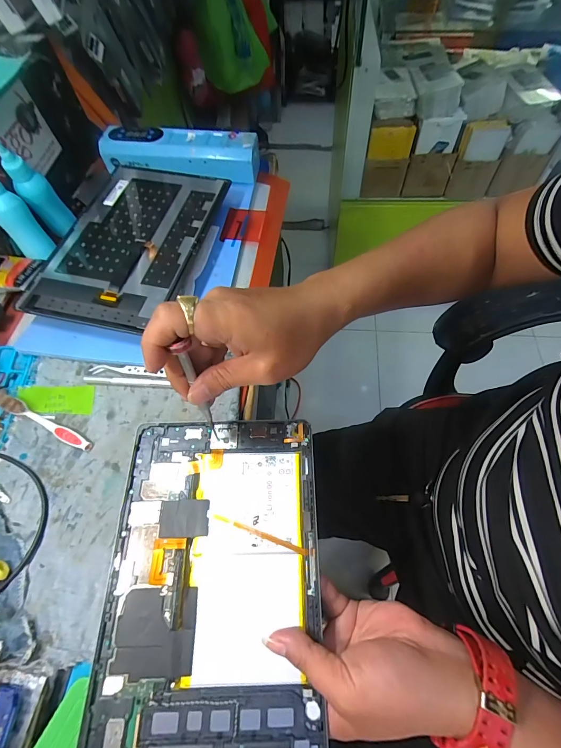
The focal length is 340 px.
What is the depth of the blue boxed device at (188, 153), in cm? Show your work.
Edge pixels: (98, 148), (259, 159)
Physical size ~ 21.9 cm
Size in pixels = sqrt((259 - 98)**2 + (159 - 148)**2) = 161 px
Depth = focal length * physical size / size in pixels = 340 * 21.9 / 161 = 46.2 cm
